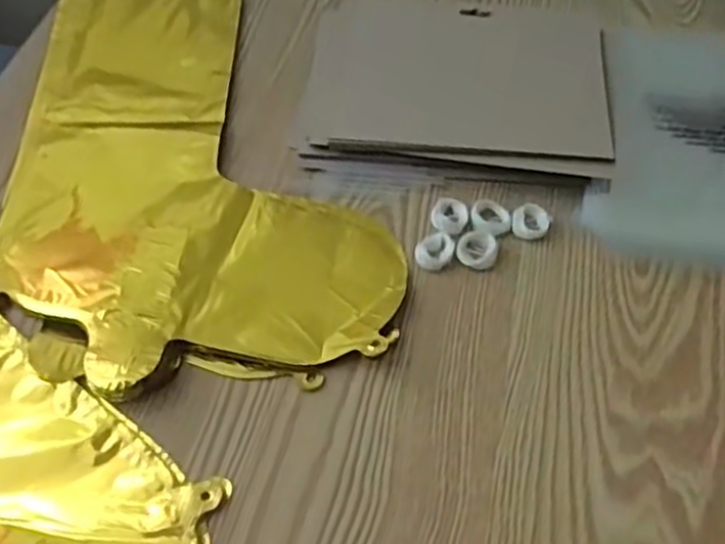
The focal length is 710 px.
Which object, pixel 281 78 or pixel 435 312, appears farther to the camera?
pixel 281 78

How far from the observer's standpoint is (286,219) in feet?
1.533

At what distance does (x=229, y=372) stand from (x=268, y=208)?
12.3 centimetres

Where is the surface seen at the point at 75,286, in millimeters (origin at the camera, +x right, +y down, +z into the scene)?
(-165, 9, 429)

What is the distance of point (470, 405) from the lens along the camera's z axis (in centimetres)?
37.9

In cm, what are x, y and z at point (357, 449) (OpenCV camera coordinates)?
(-0.2, 9.3, 36.8)

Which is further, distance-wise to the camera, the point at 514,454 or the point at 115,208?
the point at 115,208

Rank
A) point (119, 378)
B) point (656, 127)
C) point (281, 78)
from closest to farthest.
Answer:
point (119, 378)
point (656, 127)
point (281, 78)

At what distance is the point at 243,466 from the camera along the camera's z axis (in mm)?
366

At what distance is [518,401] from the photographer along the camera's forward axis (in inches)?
14.90

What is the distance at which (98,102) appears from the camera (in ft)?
1.739

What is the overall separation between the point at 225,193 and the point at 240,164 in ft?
0.108

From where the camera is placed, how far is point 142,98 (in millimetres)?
539

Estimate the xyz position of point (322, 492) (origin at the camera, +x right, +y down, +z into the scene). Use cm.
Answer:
(-2.0, 11.1, 35.4)

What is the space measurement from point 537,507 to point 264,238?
0.233 meters

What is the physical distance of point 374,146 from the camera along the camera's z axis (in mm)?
499

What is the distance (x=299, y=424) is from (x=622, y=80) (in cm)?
35.5

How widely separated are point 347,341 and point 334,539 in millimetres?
110

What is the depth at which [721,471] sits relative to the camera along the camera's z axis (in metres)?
0.346

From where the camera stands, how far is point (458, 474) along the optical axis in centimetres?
35.5

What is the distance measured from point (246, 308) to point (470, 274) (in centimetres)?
13.7

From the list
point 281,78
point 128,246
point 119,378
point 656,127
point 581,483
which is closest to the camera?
point 581,483

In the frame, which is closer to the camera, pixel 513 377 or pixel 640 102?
pixel 513 377
